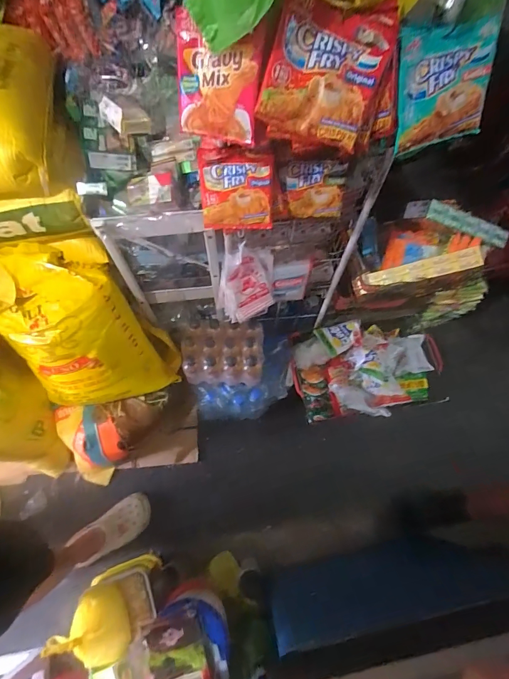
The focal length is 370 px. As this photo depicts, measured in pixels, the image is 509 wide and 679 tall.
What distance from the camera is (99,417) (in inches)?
43.77

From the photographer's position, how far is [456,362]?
5.051 ft

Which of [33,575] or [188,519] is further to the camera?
[188,519]

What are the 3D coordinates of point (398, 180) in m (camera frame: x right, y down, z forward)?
(0.456, -0.500, 1.195)

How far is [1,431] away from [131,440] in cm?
34.5

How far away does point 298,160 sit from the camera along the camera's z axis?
636 millimetres

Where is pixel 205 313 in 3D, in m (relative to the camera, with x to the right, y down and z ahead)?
(-0.171, -0.087, 1.277)

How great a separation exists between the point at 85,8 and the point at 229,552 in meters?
1.499

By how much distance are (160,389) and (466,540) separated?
983mm

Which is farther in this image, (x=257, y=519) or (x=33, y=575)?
(x=257, y=519)

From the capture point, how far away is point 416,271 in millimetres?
958

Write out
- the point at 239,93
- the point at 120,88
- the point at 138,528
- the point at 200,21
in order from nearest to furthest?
the point at 200,21
the point at 239,93
the point at 120,88
the point at 138,528

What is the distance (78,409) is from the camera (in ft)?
3.732

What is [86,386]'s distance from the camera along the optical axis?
0.989 metres

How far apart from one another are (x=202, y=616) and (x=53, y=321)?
2.313 feet

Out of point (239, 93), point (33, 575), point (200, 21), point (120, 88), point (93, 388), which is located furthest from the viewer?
point (93, 388)

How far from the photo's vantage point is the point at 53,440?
45.97 inches

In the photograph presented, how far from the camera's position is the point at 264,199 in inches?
24.60

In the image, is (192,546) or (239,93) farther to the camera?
(192,546)

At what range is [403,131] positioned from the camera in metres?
0.526

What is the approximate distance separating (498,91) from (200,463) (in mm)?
1471

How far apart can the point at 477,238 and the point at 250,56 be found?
0.839m

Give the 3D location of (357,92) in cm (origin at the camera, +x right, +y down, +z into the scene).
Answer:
(12.6, -30.1, 46.3)
